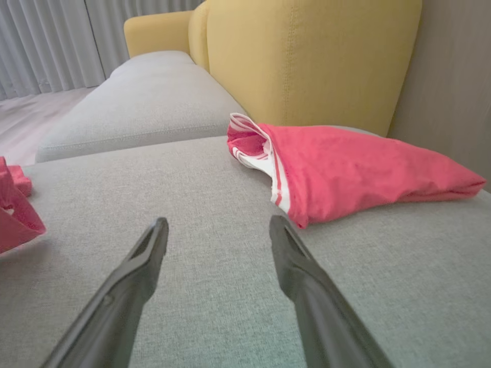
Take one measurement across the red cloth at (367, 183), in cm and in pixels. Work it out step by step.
Actual span ≈ 20.9 cm
Opposite edges: (258, 169), (468, 197)
Apparent span = √((468 − 258)² + (197 − 169)²) = 212 px
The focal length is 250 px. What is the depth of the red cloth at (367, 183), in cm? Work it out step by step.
Distance from the camera = focal length × actual span / apparent span = 250 × 20.9 / 212 = 24.6 cm
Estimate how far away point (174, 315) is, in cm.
16.5
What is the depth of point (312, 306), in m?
0.068
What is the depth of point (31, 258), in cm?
20.8
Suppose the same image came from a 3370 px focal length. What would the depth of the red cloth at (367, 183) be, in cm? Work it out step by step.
Distance from the camera = focal length × actual span / apparent span = 3370 × 20.9 / 212 = 332.2 cm
